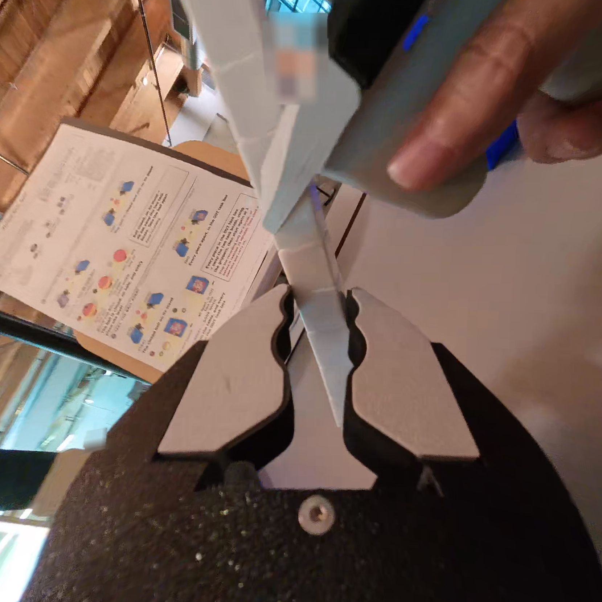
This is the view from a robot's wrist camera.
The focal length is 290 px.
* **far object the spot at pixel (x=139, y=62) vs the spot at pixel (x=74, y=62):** spot at pixel (x=139, y=62)
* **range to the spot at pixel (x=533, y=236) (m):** 0.2
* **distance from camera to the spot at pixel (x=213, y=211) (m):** 0.4
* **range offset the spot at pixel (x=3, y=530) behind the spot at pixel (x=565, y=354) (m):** 4.7
